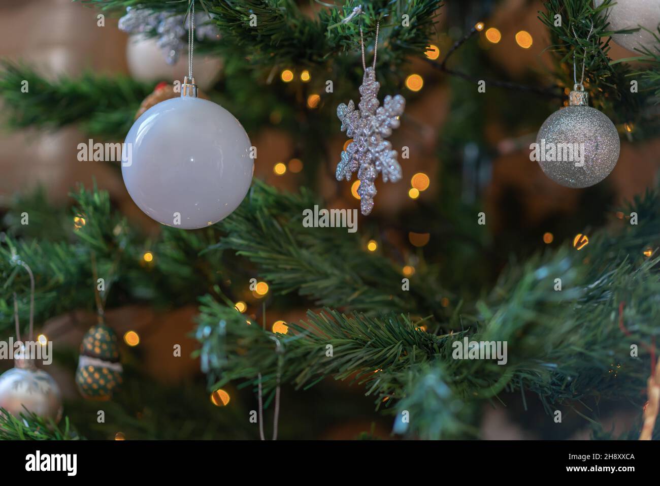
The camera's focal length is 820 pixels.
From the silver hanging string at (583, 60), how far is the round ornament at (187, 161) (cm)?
The distance is about 24.7 cm.
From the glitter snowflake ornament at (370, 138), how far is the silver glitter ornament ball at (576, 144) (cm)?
The distance is about 12.7 cm.
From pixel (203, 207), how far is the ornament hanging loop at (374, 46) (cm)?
The distance is about 14.8 cm.
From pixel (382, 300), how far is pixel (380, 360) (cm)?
The distance is about 9.3 cm.
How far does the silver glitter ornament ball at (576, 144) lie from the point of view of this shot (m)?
The depth is 0.503 m.
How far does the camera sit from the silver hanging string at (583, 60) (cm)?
Maybe 50.0 cm.
